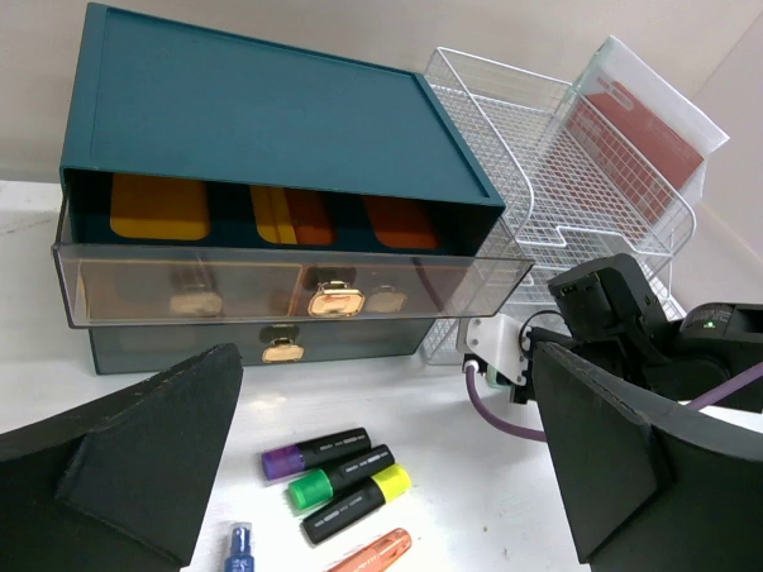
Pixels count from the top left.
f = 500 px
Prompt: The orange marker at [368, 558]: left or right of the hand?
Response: The answer is left.

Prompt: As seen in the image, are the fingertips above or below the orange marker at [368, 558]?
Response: The fingertips appear above the orange marker at [368, 558] in the image.

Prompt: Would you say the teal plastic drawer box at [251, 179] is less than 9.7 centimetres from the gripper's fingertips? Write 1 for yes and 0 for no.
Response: 0

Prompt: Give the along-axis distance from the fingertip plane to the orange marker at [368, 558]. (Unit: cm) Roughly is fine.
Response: Around 1 centimetre to go.

